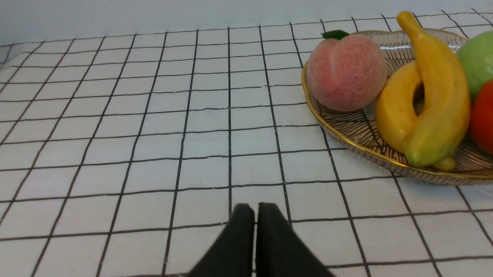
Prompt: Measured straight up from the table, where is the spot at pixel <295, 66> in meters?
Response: 0.000 meters

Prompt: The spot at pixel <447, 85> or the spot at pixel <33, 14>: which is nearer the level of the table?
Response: the spot at pixel <33, 14>

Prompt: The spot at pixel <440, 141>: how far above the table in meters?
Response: 0.047 meters

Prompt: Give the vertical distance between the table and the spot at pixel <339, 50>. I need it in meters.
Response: 0.074 meters

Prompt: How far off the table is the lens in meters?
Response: 0.237 meters

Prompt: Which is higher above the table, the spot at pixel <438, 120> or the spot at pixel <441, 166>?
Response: the spot at pixel <438, 120>

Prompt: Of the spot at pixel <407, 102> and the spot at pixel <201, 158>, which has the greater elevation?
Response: the spot at pixel <407, 102>

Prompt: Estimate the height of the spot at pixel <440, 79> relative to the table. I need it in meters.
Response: 0.064 meters

